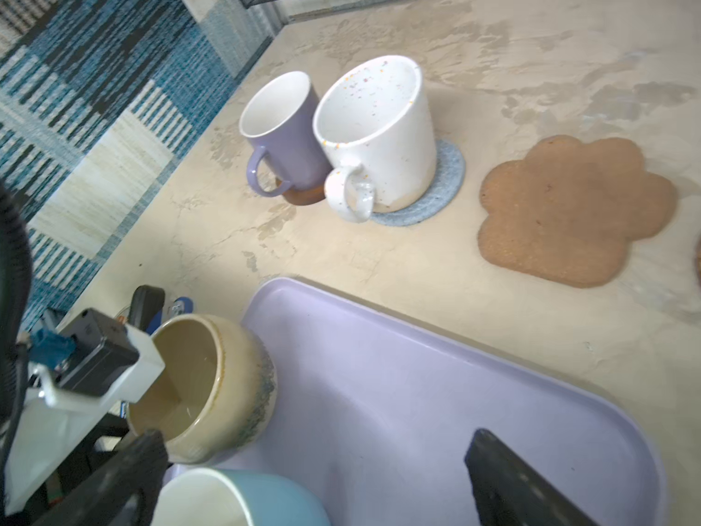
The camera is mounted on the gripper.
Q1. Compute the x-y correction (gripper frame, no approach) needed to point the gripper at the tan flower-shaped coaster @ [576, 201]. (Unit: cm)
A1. right by 19.6 centimeters; up by 2.8 centimeters

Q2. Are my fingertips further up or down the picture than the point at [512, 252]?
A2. down

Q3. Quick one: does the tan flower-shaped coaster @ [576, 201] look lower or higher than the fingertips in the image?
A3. higher

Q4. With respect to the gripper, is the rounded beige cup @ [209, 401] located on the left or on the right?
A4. left

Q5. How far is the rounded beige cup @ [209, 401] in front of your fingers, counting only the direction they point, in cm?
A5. 8.3 centimeters

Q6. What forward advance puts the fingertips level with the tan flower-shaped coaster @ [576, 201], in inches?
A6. 6.5 inches

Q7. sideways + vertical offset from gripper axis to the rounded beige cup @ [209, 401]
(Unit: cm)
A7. left by 6.7 centimeters; down by 7.1 centimeters

